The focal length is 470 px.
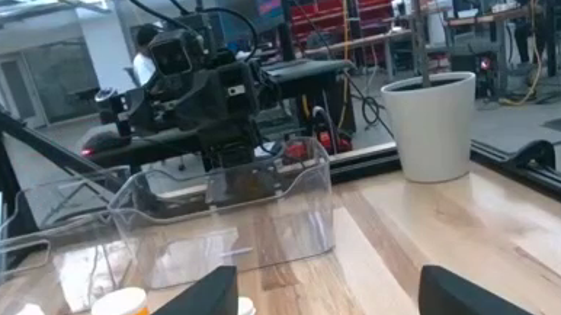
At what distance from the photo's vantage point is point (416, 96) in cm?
68.0

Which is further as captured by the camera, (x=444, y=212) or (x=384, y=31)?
(x=384, y=31)

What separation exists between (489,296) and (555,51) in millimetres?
4736

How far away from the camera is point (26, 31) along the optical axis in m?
4.24

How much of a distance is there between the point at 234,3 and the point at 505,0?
364.1 cm

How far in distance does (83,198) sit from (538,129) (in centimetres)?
343.5

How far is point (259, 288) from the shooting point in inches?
20.13

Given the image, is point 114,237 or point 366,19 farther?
point 366,19

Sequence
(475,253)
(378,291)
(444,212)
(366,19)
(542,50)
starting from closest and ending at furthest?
(378,291)
(475,253)
(444,212)
(542,50)
(366,19)

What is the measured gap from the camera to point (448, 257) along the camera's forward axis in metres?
0.50

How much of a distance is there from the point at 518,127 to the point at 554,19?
1.24 m

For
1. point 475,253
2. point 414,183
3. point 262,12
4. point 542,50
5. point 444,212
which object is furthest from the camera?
point 542,50

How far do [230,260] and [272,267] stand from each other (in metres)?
0.05

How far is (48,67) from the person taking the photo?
169.91 inches

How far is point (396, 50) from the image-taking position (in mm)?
4806

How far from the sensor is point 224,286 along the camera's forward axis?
8.9 centimetres

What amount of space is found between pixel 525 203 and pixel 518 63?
164.29 inches

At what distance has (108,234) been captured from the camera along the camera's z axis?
554 mm

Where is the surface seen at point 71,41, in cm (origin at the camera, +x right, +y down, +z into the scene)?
(-191.0, -105.4, 438.7)

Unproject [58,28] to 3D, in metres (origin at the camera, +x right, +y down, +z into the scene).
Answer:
(-2.006, -1.161, 4.341)

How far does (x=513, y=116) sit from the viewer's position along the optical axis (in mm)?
3824

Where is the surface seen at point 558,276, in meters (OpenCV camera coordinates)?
(0.258, 0.111, 0.429)

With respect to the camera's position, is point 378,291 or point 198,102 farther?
point 198,102
